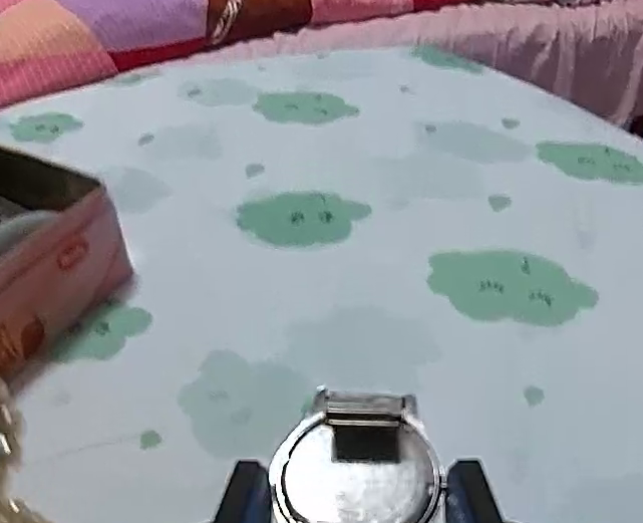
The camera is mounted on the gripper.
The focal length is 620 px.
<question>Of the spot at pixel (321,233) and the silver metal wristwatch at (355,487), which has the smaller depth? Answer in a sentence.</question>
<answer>In the comparison between the spot at pixel (321,233) and the silver metal wristwatch at (355,487), the closer to the camera is the silver metal wristwatch at (355,487).</answer>
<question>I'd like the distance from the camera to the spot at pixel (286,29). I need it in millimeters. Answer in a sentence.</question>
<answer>Seen from the camera, the spot at pixel (286,29) lies at a depth of 994 mm.</answer>
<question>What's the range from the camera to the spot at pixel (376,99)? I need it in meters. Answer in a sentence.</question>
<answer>Relative to the camera, the spot at pixel (376,99) sits at a depth of 0.391 m.</answer>
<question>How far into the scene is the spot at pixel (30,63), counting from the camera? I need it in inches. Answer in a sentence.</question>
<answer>The camera is separated from the spot at pixel (30,63) by 33.2 in.</answer>
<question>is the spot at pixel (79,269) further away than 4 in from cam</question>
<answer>Yes.</answer>
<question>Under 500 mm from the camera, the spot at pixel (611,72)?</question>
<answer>No.</answer>
